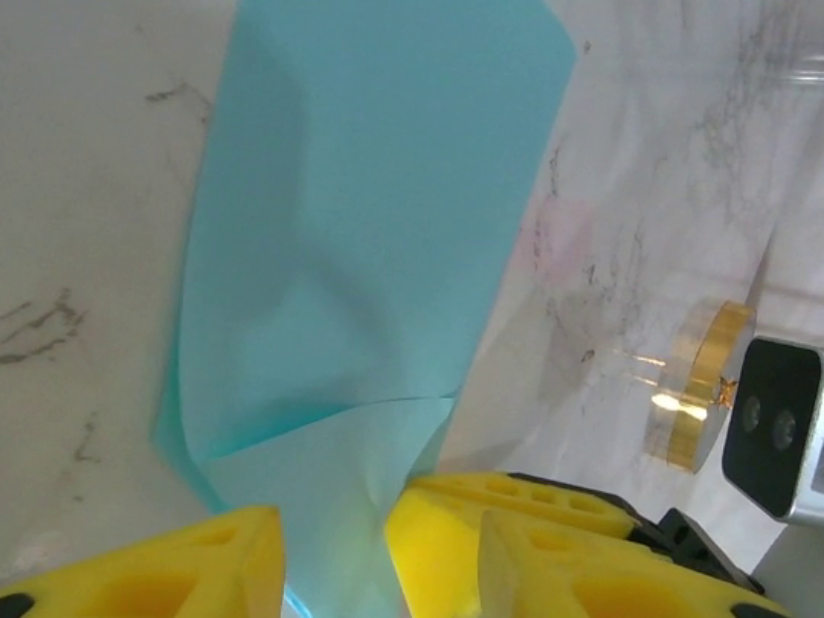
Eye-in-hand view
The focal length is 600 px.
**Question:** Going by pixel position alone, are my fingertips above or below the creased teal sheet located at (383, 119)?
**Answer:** below

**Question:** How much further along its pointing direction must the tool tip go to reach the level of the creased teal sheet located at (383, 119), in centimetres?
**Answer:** 5.6 centimetres

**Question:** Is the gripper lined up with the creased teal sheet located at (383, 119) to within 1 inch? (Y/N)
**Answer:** N

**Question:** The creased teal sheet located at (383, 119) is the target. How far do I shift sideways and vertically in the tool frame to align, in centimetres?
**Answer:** left 0.1 centimetres, up 5.5 centimetres

